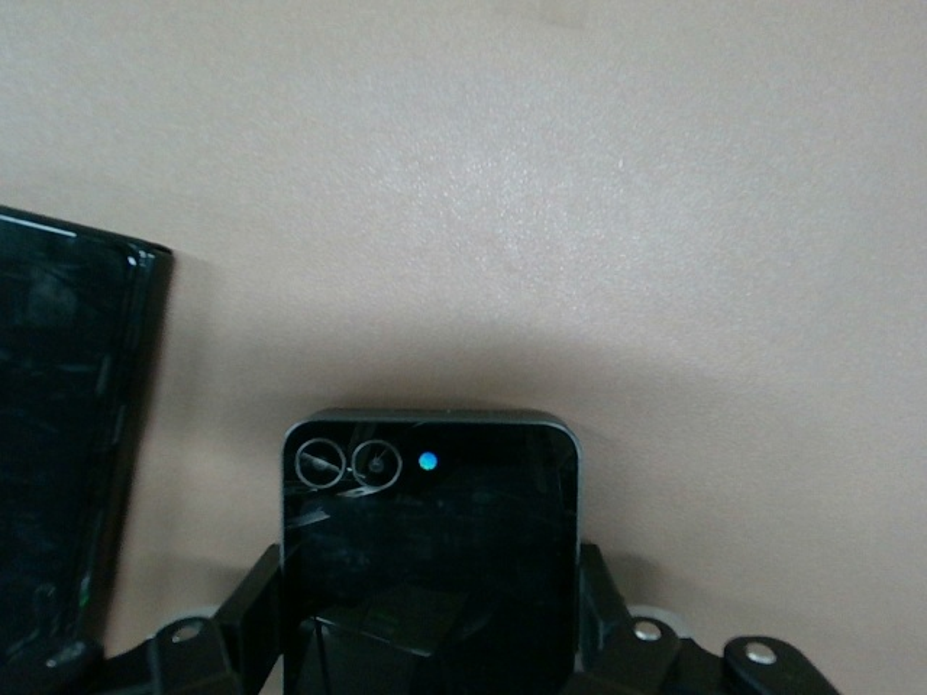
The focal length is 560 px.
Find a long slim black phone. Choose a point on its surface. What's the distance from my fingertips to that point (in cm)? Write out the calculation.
Where the fingertips would meet: pixel (432, 566), depth ≈ 16.4 cm
Long slim black phone: pixel (65, 464), depth ≈ 14.1 cm
Ahead = object depth − fingertip depth = 14.1 − 16.4 = -2.3 cm
Right of the fingertips ≈ -9.2 cm
Down from the fingertips ≈ -3.4 cm
Total distance = √(ahead² + right² + down²) = √((-2.3)² + (-9.2)² + (-3.4)²) = 10.1 cm
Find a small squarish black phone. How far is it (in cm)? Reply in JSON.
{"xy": [430, 556], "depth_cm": 13.4}
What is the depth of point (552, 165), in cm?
14.2
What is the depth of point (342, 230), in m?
0.145
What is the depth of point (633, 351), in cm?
14.5
